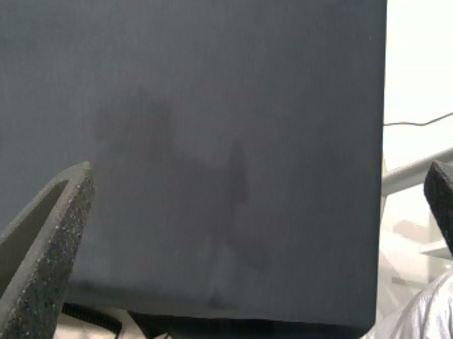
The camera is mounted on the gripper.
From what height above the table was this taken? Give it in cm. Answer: 33.6 centimetres
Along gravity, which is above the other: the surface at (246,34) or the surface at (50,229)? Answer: The surface at (50,229)
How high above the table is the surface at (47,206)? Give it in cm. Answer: 23.0 centimetres
